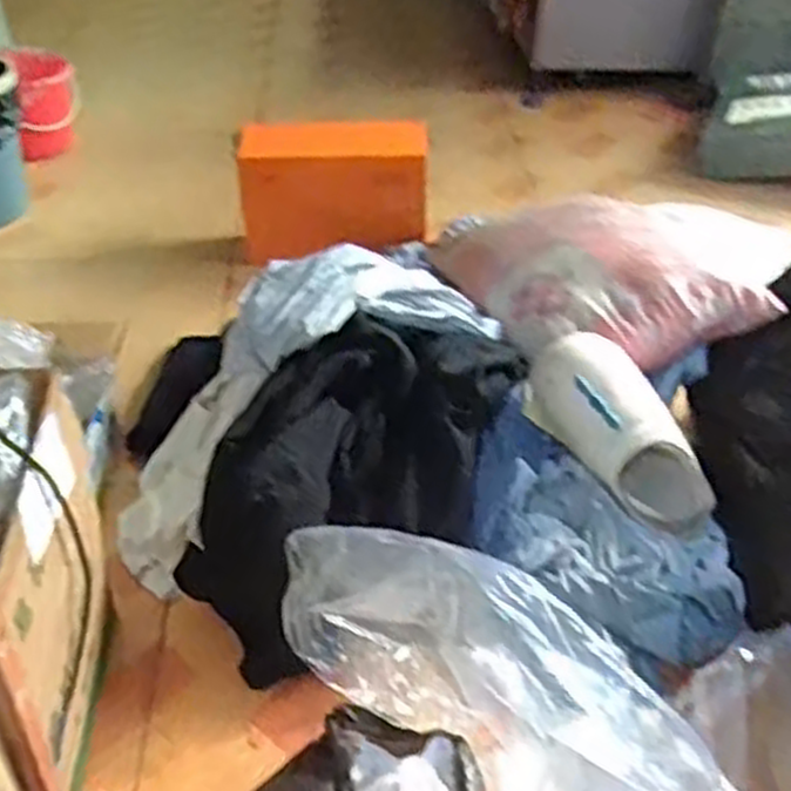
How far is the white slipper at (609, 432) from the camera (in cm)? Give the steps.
Edge pixels: (547, 344), (704, 522)
Actual span across the view ~ 27.5 cm
Apparent span = sqrt((704 - 547)**2 + (522 - 344)**2) = 237 px
Focal length ~ 920 px
Distance from the camera = focal length * actual span / apparent span = 920 * 27.5 / 237 = 106.8 cm
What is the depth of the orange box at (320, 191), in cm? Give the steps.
Edge pixels: (239, 191), (427, 191)
Actual span across the view ~ 32.8 cm
Apparent span = 427 - 239 = 188 px
Distance from the camera = focal length * actual span / apparent span = 920 * 32.8 / 188 = 160.5 cm
